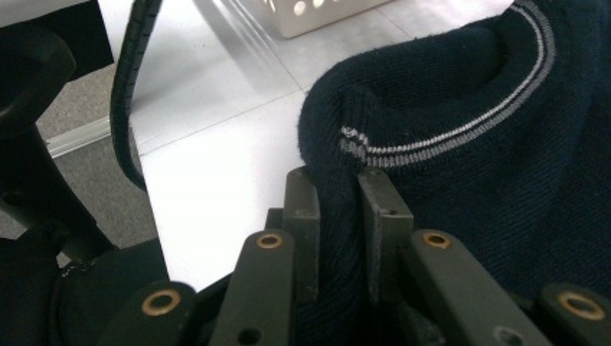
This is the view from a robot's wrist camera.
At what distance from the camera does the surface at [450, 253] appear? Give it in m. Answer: 0.068 m
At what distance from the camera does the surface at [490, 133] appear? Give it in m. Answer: 0.149 m
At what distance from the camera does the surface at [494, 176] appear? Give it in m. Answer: 0.144 m
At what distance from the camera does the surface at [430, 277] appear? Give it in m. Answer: 0.061 m
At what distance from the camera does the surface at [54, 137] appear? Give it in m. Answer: 1.068 m
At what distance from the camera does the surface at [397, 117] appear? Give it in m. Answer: 0.148 m
